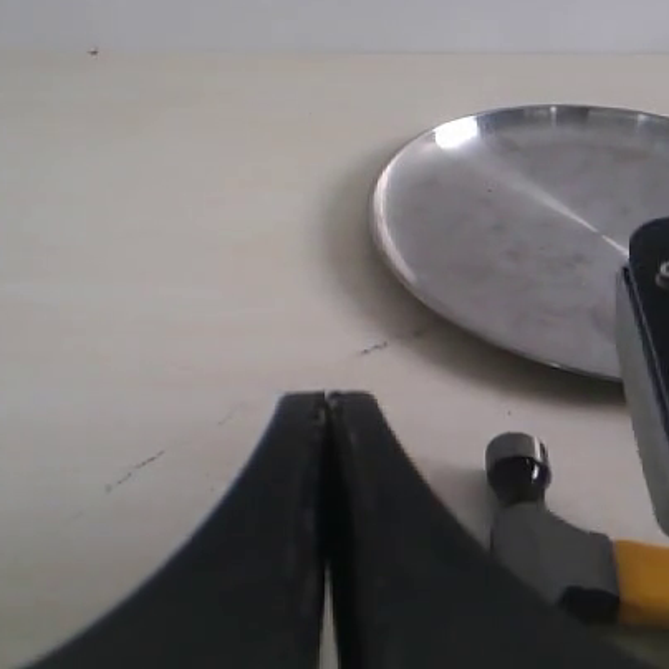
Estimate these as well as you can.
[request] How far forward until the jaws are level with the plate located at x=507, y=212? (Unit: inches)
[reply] roughly 14in
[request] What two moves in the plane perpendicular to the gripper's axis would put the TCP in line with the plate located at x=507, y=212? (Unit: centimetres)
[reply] right 11cm, down 8cm
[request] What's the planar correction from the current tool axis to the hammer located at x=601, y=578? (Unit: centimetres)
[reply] right 9cm, down 12cm
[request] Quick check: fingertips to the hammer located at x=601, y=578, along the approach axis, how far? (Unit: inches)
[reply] roughly 4in
